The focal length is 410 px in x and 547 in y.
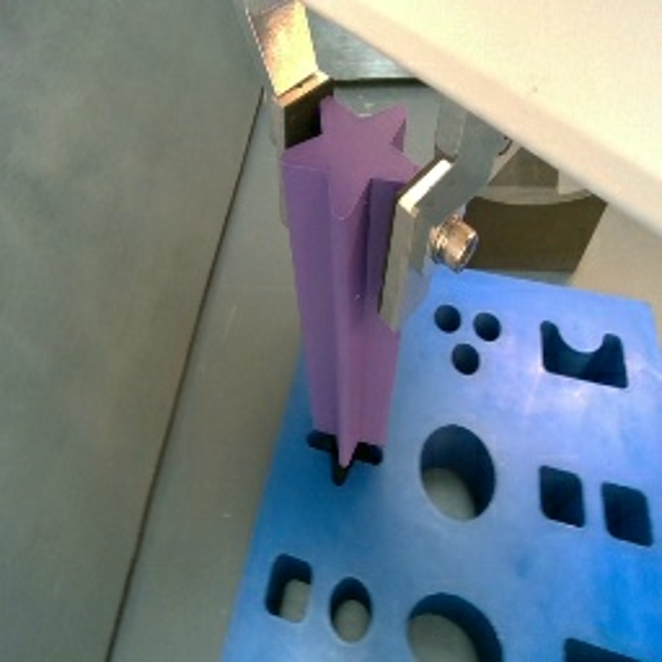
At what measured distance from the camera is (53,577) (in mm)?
231

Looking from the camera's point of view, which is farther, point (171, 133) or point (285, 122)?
point (171, 133)

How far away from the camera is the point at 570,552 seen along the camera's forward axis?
208 mm

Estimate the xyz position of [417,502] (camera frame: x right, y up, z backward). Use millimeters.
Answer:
(53, -71, -225)

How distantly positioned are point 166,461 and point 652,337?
341mm

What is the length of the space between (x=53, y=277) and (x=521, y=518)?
31.4cm

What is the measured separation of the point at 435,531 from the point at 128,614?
0.645 ft

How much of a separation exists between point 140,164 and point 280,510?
25.8 cm

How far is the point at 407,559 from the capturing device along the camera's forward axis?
212mm

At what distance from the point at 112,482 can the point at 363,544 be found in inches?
6.68

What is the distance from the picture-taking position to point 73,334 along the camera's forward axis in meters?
0.274

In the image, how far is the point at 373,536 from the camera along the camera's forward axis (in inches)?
8.63

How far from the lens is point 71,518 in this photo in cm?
24.5

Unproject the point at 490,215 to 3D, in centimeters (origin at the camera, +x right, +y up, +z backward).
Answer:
(13.4, 7.1, -32.5)

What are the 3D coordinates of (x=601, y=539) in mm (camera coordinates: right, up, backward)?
(146, -81, -210)

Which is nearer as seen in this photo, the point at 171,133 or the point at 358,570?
the point at 358,570

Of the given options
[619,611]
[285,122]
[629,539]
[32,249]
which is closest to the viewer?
[285,122]

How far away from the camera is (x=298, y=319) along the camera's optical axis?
35.1cm

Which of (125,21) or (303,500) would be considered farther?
(125,21)

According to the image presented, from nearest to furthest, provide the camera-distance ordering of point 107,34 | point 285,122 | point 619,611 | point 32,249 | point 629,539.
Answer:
point 285,122 < point 619,611 < point 629,539 < point 32,249 < point 107,34

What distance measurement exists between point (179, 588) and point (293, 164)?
0.749 feet

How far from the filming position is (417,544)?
0.707 feet

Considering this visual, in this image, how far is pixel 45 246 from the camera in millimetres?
275
